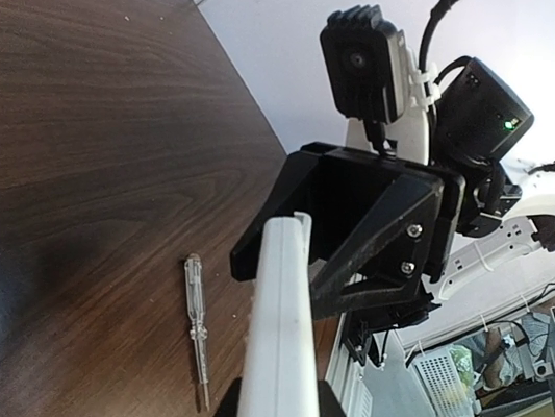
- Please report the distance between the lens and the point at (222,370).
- It's 266 millimeters away.
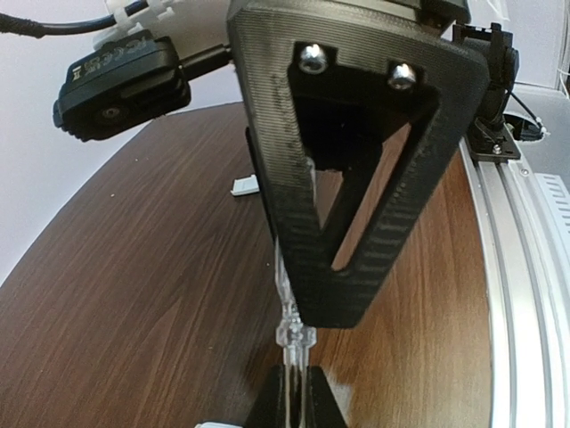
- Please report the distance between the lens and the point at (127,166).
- It's 533 millimeters away.
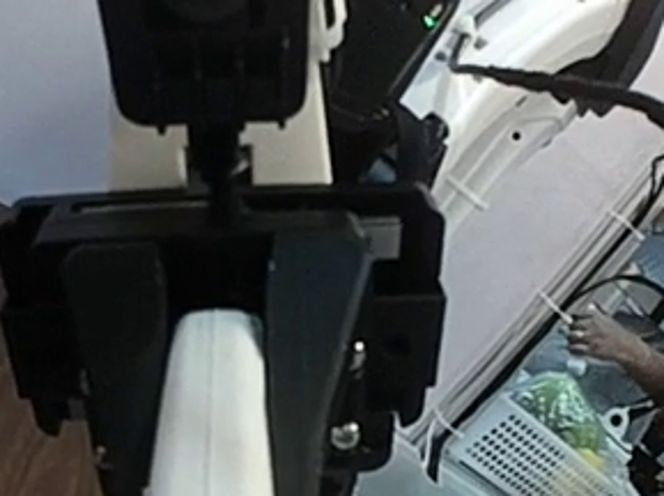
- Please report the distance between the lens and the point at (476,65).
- It's 336 millimeters away.
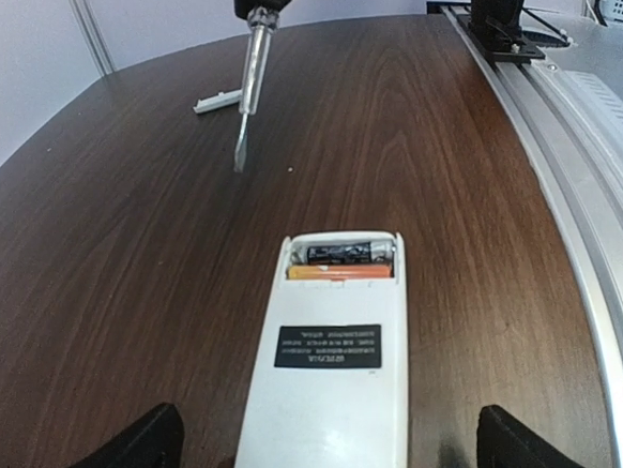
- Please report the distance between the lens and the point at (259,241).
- It's 188 millimeters away.
